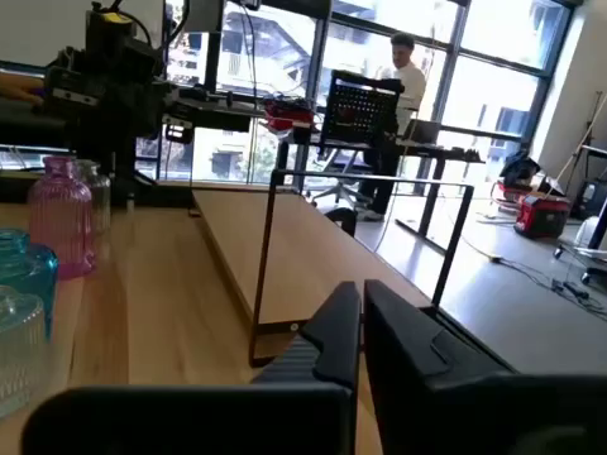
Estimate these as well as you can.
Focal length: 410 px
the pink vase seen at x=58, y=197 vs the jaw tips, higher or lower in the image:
higher
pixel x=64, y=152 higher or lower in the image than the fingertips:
higher
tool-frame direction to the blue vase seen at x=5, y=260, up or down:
down
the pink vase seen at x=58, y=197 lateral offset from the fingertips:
left: 11 inches
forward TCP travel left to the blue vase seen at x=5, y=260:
7 inches
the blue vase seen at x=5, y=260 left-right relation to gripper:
left
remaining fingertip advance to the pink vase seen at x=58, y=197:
12 inches
